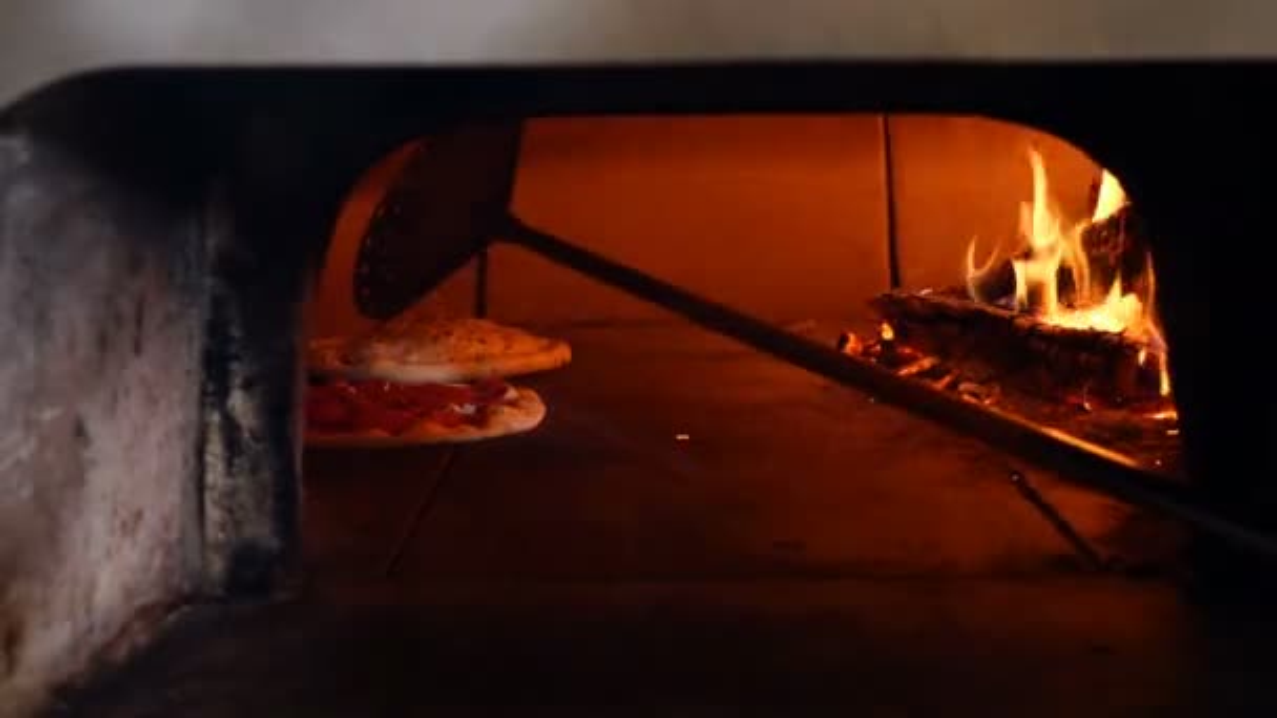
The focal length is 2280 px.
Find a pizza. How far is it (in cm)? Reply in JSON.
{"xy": [437, 351], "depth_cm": 260.4}
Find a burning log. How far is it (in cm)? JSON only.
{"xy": [1023, 347], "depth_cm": 249.6}
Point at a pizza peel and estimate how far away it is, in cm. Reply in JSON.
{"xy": [435, 215], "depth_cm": 212.3}
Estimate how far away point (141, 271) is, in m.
1.836
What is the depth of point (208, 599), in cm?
192.4
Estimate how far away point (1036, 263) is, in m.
2.654
